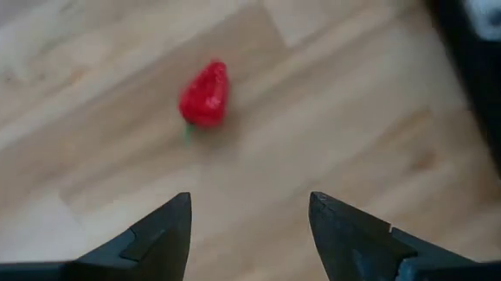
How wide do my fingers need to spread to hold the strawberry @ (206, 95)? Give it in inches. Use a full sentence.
From the image, the width of the strawberry @ (206, 95) is estimated at 1.1in.
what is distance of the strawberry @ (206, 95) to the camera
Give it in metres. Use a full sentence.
Measured from the camera, the strawberry @ (206, 95) is 0.158m away.
